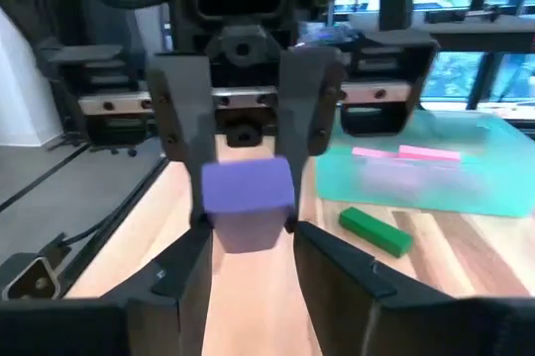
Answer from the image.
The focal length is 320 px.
Ignoring sideways offset, the green block is ahead of the fingertips along the gripper's pointing direction by 7.9 inches.
For alignment with the green block, the direction of travel is right.
